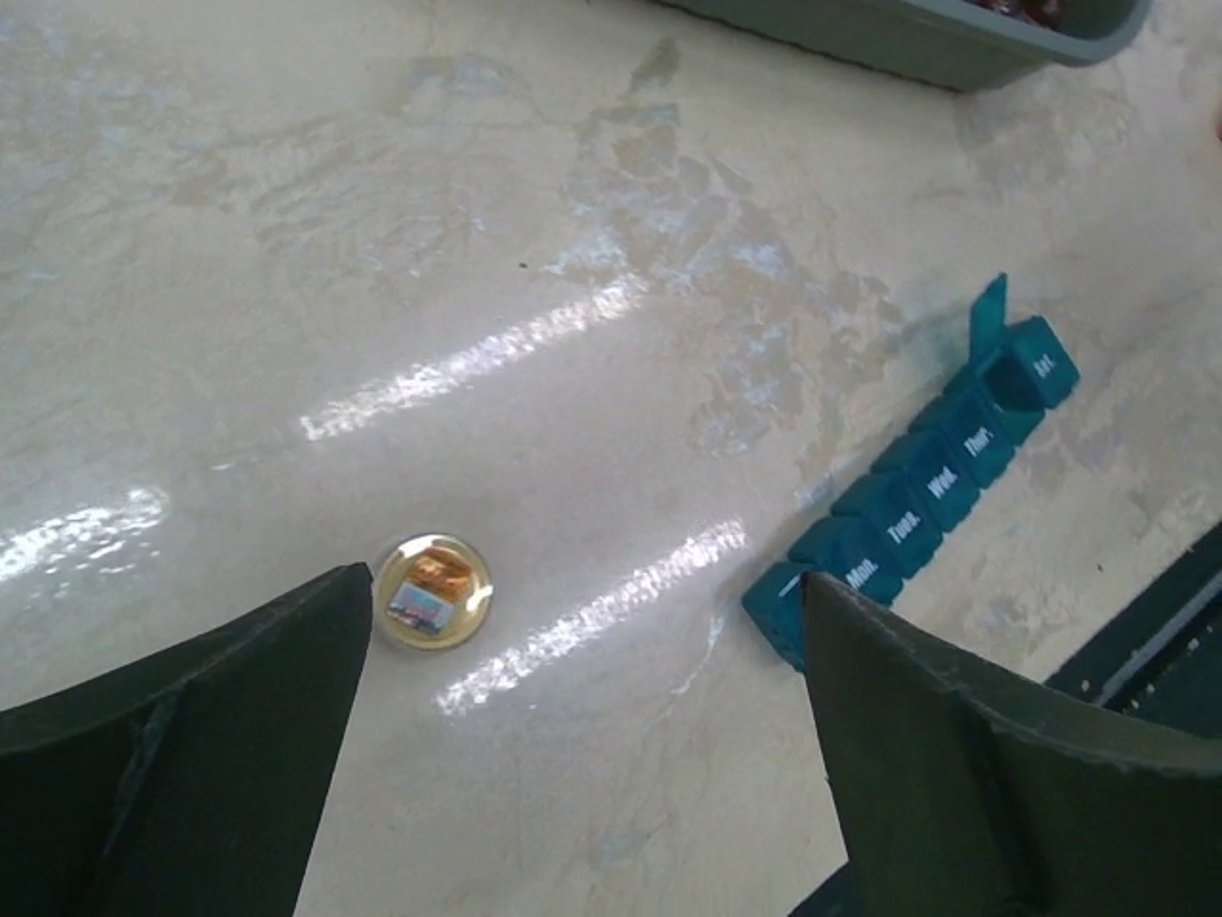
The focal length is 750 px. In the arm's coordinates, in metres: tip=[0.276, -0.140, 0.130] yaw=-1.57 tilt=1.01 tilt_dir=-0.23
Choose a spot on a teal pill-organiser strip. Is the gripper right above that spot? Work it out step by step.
Teal pill-organiser strip: pixel (884, 530)
Where the gripper would land: (482, 575)
Error right in the picture ≈ 0.159 m
Error up in the picture ≈ 0.018 m
Picture right, in the arm's axes = (cos(yaw), sin(yaw)) = (cos(-1.57), sin(-1.57)) = (0.001, -1.000)
Picture up, in the arm's axes = (-sin(yaw), cos(yaw)) = (1.000, 0.001)
Move = error right × picture right + error up × picture up = 0.159 × (0.001, -1.000) + 0.018 × (1.000, 0.001) = (0.018, -0.159) m
New position = tip + move = (0.276, -0.140) + (0.018, -0.159) = (0.294, -0.299) m
Distance to move = √(0.018² + (-0.159)²) = 0.160 m
Lined up (within 0.02 m)? 0.160 ≥ 0.02, so no
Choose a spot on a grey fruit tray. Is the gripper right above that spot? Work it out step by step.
Grey fruit tray: pixel (944, 42)
Where the gripper would land: (482, 575)
Error right in the picture ≈ 0.178 m
Error up in the picture ≈ 0.219 m
Picture right, in the arm's axes = (cos(yaw), sin(yaw)) = (cos(-1.57), sin(-1.57)) = (0.001, -1.000)
Picture up, in the arm's axes = (-sin(yaw), cos(yaw)) = (1.000, 0.001)
Move = error right × picture right + error up × picture up = 0.178 × (0.001, -1.000) + 0.219 × (1.000, 0.001) = (0.219, -0.178) m
New position = tip + move = (0.276, -0.140) + (0.219, -0.178) = (0.495, -0.318) m
Distance to move = √(0.219² + (-0.178)²) = 0.282 m
Lined up (within 0.02 m)? 0.282 ≥ 0.02, so no
